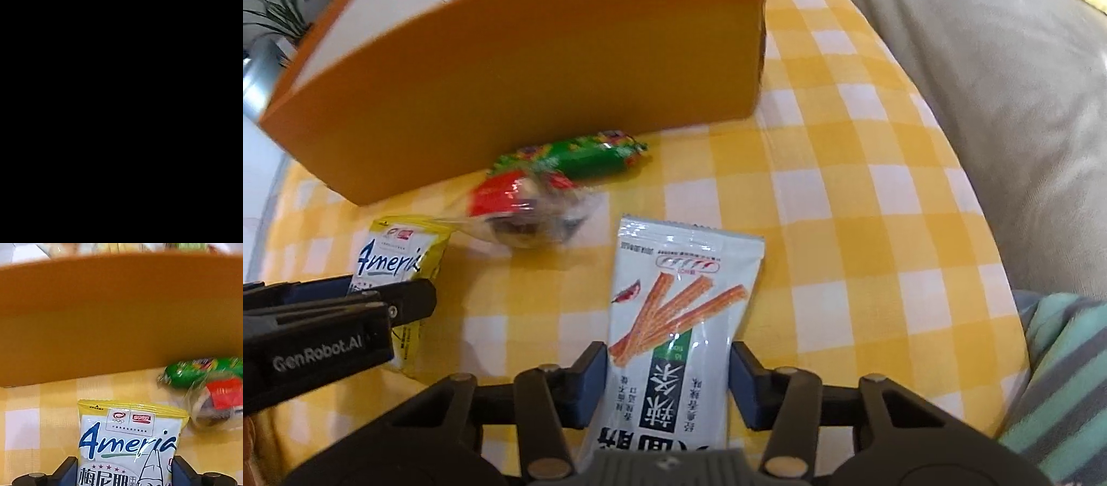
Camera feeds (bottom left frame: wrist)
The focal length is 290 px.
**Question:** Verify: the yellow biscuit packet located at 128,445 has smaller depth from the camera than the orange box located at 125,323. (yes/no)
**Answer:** Yes

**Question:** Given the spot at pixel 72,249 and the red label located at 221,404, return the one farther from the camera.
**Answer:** The spot at pixel 72,249

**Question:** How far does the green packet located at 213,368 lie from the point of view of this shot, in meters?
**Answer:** 0.214m

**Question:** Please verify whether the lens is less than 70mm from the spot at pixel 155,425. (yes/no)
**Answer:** No

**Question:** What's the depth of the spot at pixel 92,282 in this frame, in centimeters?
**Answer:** 14.9cm

